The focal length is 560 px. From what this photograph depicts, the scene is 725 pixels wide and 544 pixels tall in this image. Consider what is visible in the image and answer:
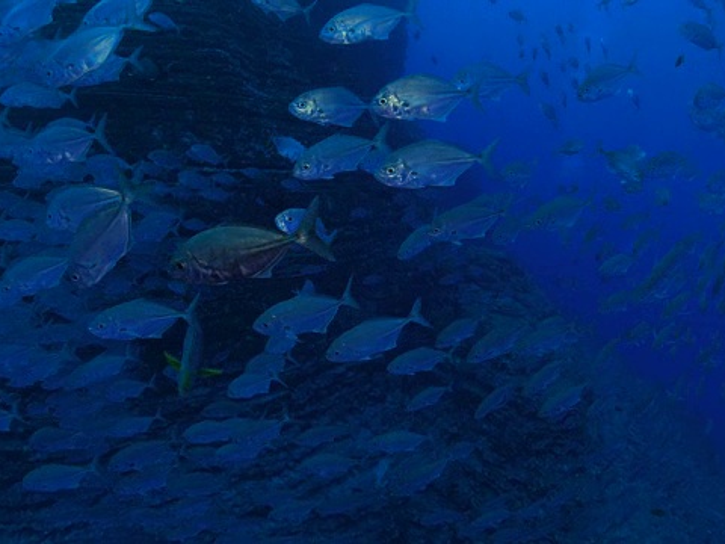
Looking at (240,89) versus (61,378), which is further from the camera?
(240,89)

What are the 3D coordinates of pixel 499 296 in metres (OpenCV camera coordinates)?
(2.15, 0.39, 8.89)

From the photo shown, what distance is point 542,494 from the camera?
23.2ft

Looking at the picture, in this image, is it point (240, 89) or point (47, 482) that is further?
point (240, 89)

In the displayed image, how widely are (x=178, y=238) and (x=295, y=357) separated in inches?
85.9

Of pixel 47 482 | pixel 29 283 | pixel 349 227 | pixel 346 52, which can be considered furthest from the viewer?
pixel 346 52

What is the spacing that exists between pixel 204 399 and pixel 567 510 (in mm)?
4804

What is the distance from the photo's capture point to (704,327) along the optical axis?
120 feet

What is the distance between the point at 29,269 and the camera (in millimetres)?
4356

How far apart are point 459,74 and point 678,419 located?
14432 mm

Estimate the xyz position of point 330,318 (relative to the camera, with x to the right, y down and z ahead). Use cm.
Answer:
(-26, 36, 433)

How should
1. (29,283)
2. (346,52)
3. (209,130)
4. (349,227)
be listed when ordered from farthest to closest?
(346,52) > (349,227) > (209,130) > (29,283)

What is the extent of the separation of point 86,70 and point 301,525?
5.94 m

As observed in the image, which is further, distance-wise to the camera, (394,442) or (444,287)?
(444,287)

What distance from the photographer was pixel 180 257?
8.75 feet

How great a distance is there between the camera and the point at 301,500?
6.74m

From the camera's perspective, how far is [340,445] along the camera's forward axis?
7213mm

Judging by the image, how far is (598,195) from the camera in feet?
215

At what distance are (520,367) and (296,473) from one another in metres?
3.31

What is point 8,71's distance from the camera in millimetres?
5987

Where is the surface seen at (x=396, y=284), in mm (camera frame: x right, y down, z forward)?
(526, 201, 8737)

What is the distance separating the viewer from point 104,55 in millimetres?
4185

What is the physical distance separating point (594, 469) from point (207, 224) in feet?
19.4
